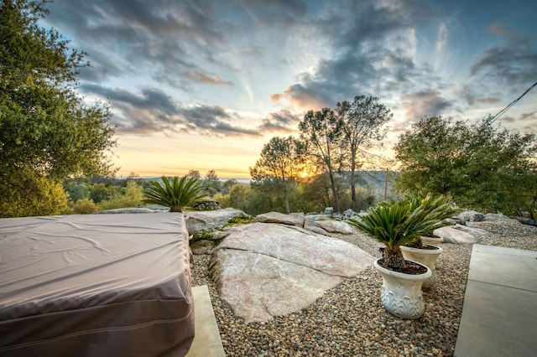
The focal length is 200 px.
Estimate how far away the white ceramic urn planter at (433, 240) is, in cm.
303.7
